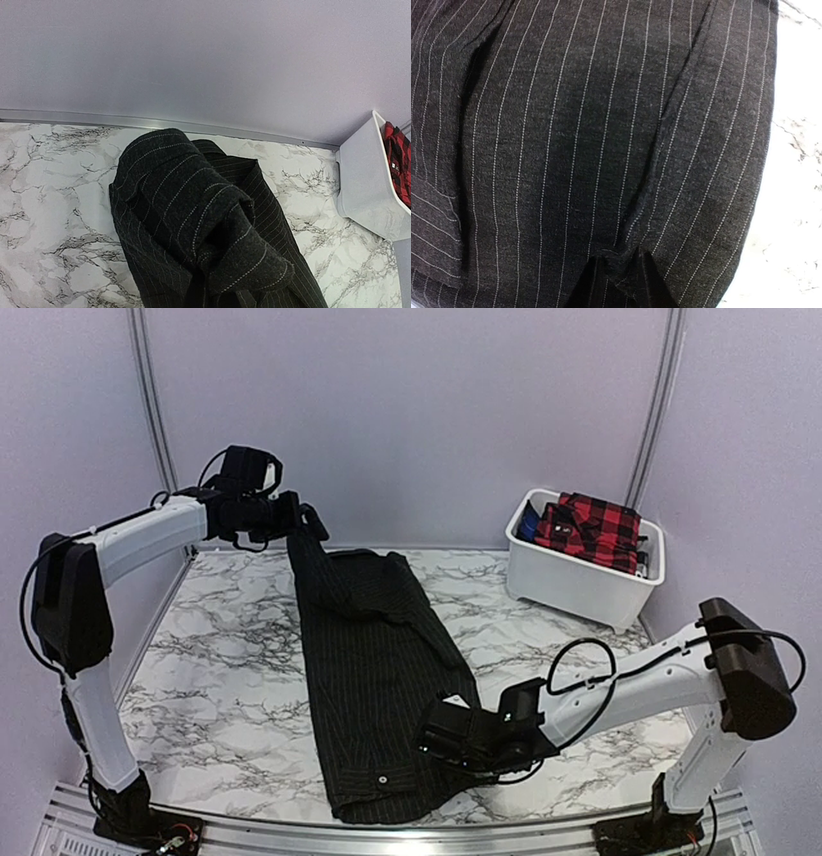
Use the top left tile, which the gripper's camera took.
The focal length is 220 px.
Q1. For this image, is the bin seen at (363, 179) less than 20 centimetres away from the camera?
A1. no

